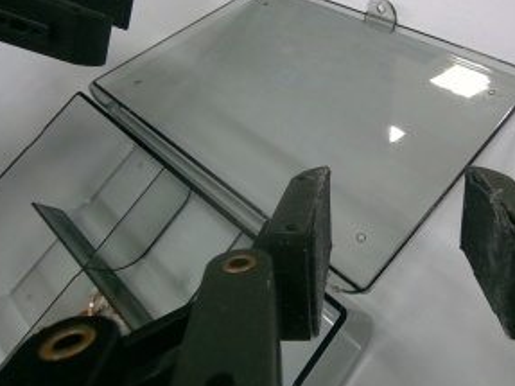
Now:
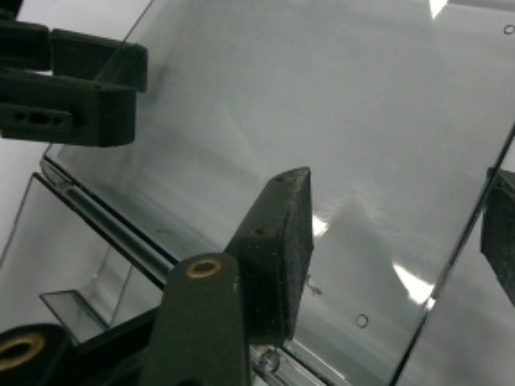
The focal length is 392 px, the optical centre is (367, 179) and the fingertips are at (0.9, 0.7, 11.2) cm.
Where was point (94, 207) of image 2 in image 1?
[140, 125]
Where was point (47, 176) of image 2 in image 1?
[95, 97]
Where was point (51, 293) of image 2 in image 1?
[42, 205]
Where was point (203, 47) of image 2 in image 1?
[259, 48]
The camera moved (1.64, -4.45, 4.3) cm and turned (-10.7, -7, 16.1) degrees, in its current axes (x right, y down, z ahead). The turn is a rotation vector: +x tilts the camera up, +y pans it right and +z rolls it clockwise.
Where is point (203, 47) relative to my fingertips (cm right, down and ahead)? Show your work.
In image 1: (259, 48)
Lens distortion: small
Without the rotation = (259, 48) rotated by (10.7, 7, -16.1) degrees = (259, -2)
Parallax in x = 259 - 203 = 56 px
Pixels from centre = 259 - 367 = -108 px
Depth = (focal length * move right - pixels from centre * move ahead) / parallax = (392 * 1.64 - (-108) * 4.3) / 56 = (642.88 - (-464.4)) / 56 = 1107.28 / 56 = 19.8 cm
Right of the camera = (x - centre x) * depth / focal length = (203 - 367) * 19.8 / 392 = -8.3 cm
Down from the camera = (y - centre y) * depth / focal length = (47 - 179) * 19.8 / 392 = -6.7 cm
From the fingertips = (right, down, depth) - fingertips = (-8.3, -6.7, 19.8) - (0.9, 0.7, 11.2) = (-9.2, -7.4, 8.6) cm
Between the fingers? no
